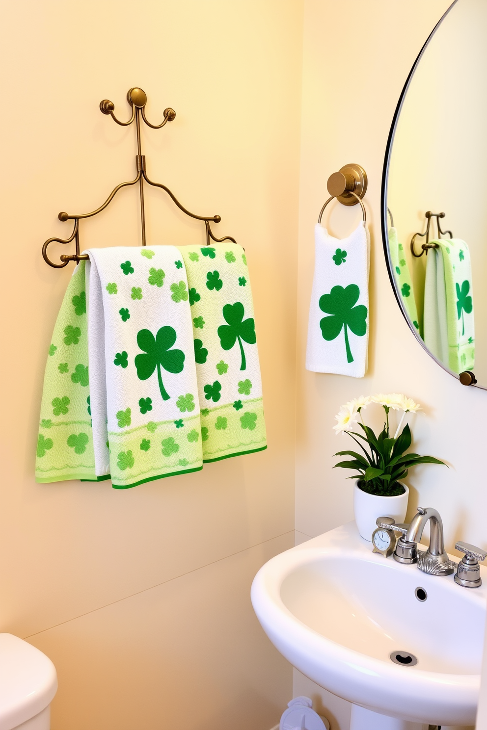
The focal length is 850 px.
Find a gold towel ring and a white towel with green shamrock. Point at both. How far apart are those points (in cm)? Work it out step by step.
Gold towel ring: at (336, 196), depth ≈ 184.6 cm
White towel with green shamrock: at (141, 364), depth ≈ 164.4 cm
Offset in the image plane ≈ 54.1 cm
Depth offset = 184.6 - 164.4 = 20.2 cm
Straight-line distance = √(offset in the image plane² + depth offset²) = √(54.1² + 20.2²) = 57.7 cm
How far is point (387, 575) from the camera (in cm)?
171.3
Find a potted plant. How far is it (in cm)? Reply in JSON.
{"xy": [378, 460], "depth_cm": 180.8}
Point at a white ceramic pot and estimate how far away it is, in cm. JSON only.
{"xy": [377, 509], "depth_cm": 176.6}
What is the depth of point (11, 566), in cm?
164.3
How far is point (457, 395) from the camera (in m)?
1.744
